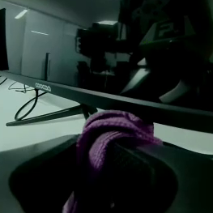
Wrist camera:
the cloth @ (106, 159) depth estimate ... 101 mm.
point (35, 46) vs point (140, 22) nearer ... Point (140, 22).
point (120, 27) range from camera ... 87 mm.
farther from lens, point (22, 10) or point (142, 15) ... Point (22, 10).
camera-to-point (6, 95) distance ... 442 mm.
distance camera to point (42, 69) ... 162 mm.
